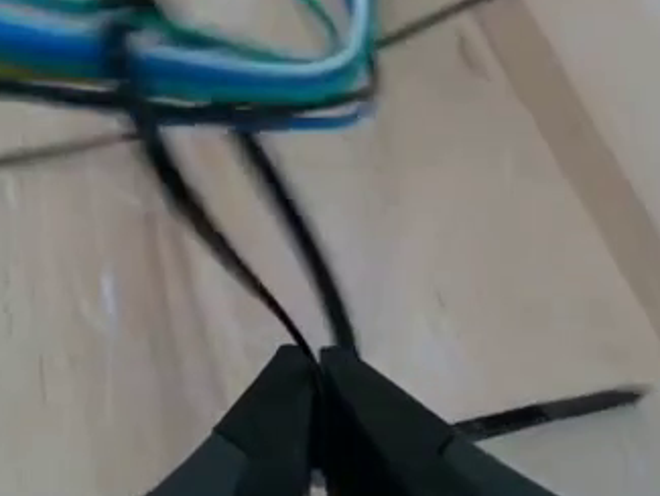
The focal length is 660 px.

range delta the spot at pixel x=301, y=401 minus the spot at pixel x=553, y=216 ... -0.082 m.
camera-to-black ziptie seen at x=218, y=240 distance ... 0.173 m.
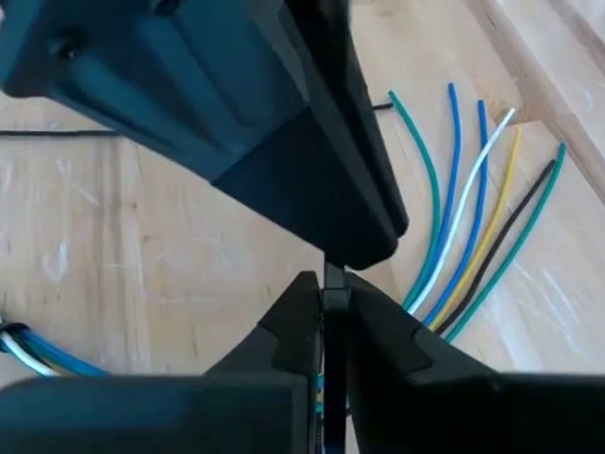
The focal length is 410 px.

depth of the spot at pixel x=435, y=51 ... 0.225 m.
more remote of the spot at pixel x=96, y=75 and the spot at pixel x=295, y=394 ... The spot at pixel x=96, y=75.
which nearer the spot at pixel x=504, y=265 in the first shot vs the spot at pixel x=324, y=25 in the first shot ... The spot at pixel x=504, y=265 in the first shot.
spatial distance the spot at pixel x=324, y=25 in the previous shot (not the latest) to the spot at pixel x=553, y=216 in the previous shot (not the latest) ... 0.087 m.
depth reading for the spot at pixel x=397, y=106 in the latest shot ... 0.206 m.
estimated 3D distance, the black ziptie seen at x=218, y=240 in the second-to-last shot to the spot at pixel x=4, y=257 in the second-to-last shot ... 0.065 m.
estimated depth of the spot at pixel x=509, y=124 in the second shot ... 0.205 m.
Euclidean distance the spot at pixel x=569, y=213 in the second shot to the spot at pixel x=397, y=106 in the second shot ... 0.092 m.
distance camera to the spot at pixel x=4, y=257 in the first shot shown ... 0.181 m.
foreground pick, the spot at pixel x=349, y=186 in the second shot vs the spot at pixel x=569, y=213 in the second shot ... The spot at pixel x=349, y=186 in the second shot.
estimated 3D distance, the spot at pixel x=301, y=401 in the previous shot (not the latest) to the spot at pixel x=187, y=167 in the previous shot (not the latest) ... 0.117 m.
